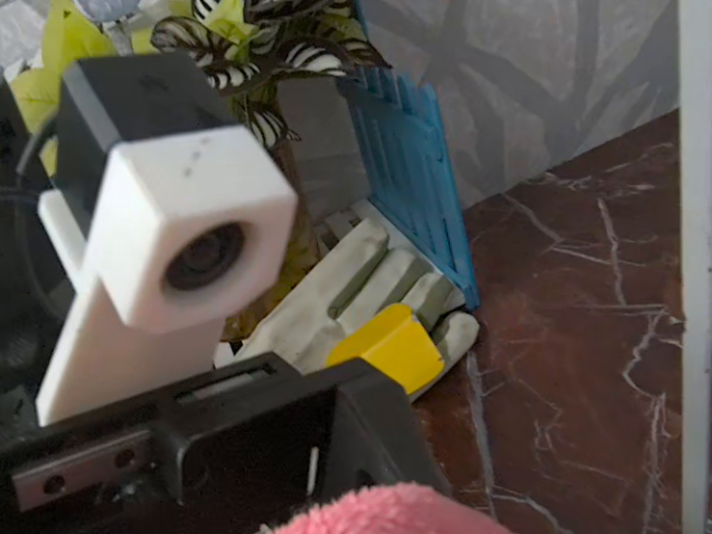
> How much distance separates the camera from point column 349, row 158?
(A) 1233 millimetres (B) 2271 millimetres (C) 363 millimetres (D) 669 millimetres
D
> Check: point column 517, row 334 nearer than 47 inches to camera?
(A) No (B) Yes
B
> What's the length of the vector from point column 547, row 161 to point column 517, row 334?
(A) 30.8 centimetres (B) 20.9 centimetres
A
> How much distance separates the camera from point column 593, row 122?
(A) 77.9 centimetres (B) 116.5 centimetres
A
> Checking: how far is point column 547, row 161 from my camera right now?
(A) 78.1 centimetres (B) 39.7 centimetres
A
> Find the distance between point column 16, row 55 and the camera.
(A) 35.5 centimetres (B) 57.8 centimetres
B
